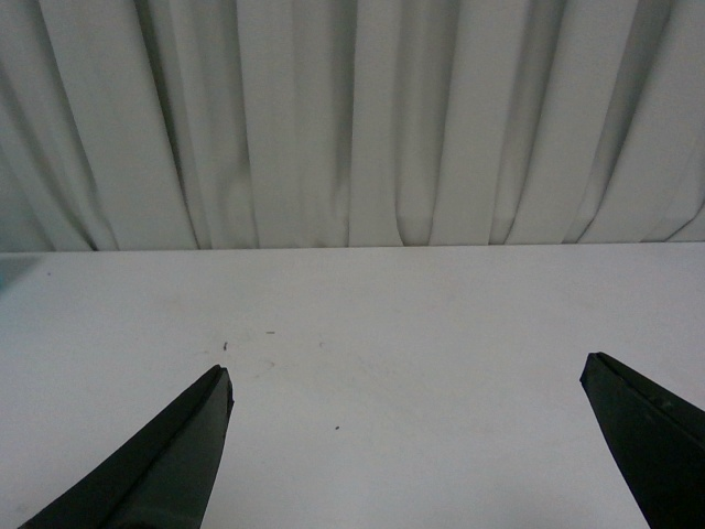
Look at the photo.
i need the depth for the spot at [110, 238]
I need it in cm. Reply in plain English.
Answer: 64.6 cm from the camera.
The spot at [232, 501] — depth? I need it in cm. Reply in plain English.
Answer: Roughly 33.9 cm from the viewpoint.
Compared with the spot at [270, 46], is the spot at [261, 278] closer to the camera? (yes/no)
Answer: No.
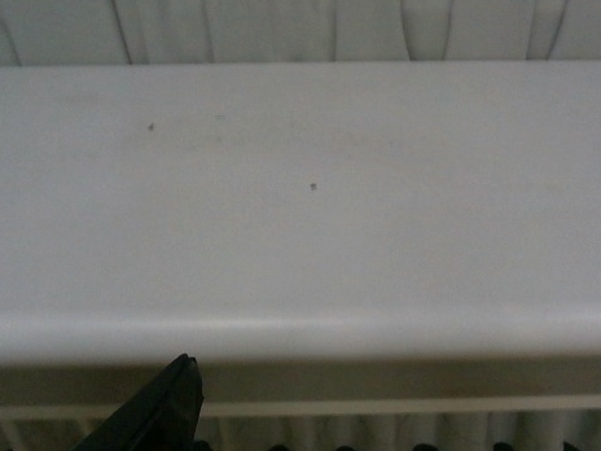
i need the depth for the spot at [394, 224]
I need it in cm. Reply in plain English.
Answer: 32.7 cm from the camera.
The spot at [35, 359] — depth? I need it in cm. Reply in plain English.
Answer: Roughly 26.1 cm from the viewpoint.
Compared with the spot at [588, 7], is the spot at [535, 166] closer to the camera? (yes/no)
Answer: Yes.
